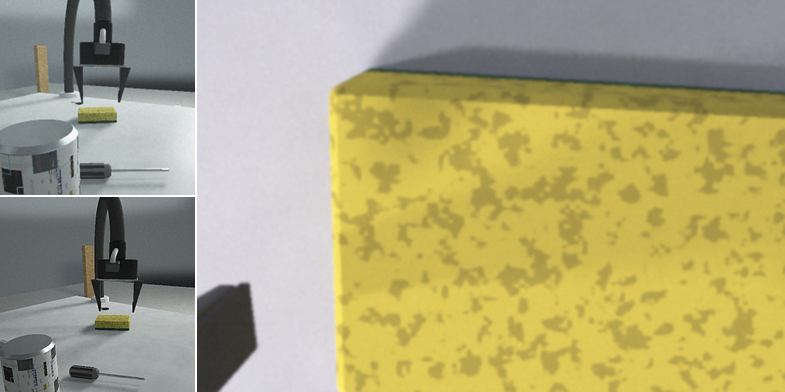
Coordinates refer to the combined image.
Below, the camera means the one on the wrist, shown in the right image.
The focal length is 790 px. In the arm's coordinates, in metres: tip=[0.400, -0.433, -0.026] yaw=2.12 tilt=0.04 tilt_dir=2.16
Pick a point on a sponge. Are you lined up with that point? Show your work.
Sponge: pixel (581, 239)
Spot straight below the gripper: (533, 273)
Error right in the image: about 0.010 m
Error up in the image: about 0.008 m
Image right, in the arm's axes = (cos(yaw), sin(yaw)) = (cos(2.12), sin(2.12)) = (-0.522, 0.853)
Image up, in the arm's axes = (-sin(yaw), cos(yaw)) = (-0.853, -0.522)
Move = error right * image right + error up * image up = 0.010 * (-0.522, 0.853) + 0.008 * (-0.853, -0.522) = (-0.012, 0.004) m
Goal = tip + move = (0.400, -0.433) + (-0.012, 0.004) = (0.388, -0.429) m
Distance to move = sqrt((-0.012)^2 + 0.004^2) = 0.013 m
Lined up (within 0.02 m)? 0.013 < 0.02, so yes
